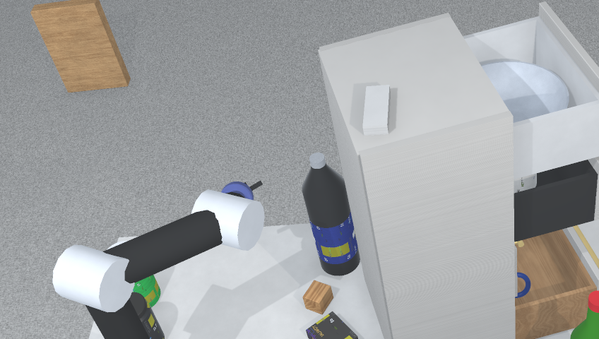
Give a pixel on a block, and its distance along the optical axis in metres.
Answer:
(376, 110), 1.217 metres

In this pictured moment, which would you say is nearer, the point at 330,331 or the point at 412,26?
the point at 412,26

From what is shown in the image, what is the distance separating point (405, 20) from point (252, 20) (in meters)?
0.73

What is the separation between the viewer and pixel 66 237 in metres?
3.09

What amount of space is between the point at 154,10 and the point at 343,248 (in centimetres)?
271.0

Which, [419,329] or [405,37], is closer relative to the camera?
[405,37]

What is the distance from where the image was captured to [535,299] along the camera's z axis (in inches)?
65.26

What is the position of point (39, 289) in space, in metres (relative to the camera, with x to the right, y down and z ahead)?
(-0.909, 0.418, 2.925)

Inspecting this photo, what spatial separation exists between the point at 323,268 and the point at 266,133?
5.045ft

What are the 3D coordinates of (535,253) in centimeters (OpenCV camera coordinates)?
(49.1, 17.5, 173.9)

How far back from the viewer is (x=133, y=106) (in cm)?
360.5

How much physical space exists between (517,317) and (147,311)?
0.72 metres

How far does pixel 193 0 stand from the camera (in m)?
4.16

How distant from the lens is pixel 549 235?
1.70 metres

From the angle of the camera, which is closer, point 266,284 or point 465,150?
point 465,150

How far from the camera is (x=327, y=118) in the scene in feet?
10.86

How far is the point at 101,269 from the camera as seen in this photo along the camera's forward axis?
1.32 meters

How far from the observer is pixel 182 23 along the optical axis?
4.02 meters
